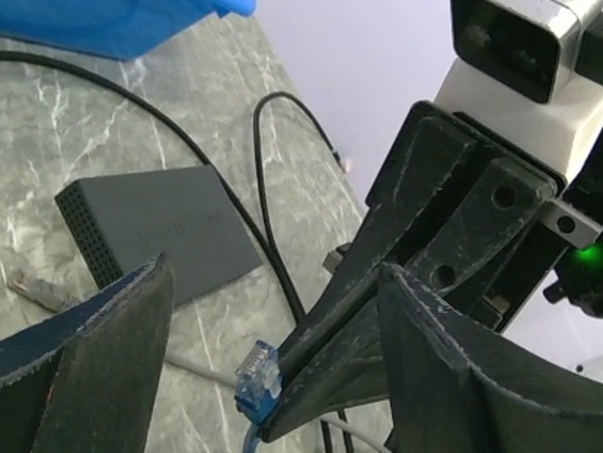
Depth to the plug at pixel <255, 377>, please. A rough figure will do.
Close to 6in.
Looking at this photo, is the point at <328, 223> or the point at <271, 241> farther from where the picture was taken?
The point at <328, 223> is deeper.
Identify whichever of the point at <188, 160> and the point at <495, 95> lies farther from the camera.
The point at <188, 160> is deeper.
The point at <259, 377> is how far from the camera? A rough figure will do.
The depth is 6in.
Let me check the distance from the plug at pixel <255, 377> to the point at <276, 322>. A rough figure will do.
About 14in.
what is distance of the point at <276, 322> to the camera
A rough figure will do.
The depth is 20in.
